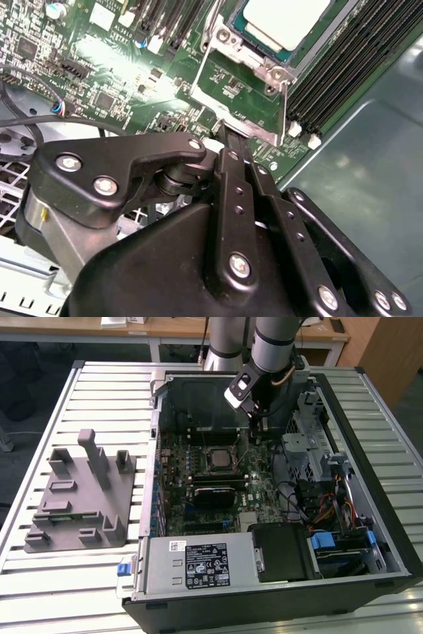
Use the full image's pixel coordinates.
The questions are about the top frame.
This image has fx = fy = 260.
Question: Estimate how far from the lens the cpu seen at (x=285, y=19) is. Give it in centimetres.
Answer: 16.3

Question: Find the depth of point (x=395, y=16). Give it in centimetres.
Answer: 17.0

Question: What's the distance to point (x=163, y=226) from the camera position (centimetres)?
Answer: 7.2

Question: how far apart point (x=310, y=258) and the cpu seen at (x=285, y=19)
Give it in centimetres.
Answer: 14.6

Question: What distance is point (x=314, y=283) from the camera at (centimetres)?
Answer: 6.7

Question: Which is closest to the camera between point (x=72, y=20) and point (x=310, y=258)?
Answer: point (x=310, y=258)

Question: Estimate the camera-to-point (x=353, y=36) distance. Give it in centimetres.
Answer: 17.6

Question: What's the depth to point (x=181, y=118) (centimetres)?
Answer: 20.5

